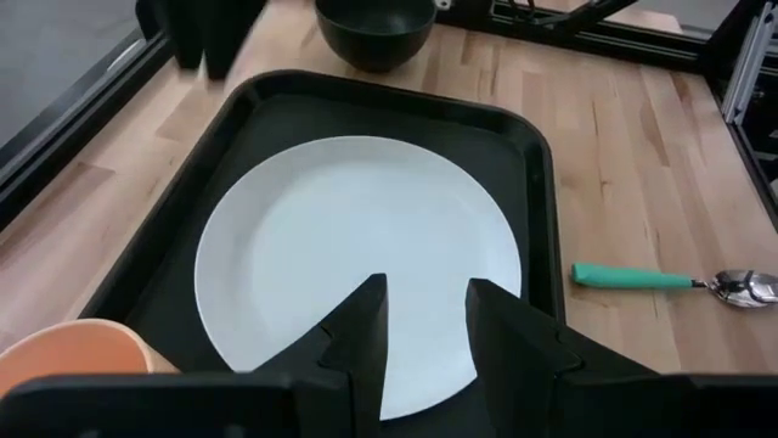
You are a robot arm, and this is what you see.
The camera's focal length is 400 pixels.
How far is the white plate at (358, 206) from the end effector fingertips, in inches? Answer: Estimated at 10.6 in.
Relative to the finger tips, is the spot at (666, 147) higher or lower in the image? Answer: In the image, the spot at (666, 147) appears higher than the finger tips.
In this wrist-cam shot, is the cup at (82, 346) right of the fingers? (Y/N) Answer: N.
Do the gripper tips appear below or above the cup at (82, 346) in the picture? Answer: The gripper tips appear above the cup at (82, 346) in the picture.
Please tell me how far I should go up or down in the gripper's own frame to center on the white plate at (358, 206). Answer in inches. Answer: Shift 2.2 in down.
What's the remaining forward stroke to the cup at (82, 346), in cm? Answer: 7.8 cm along the approach axis.
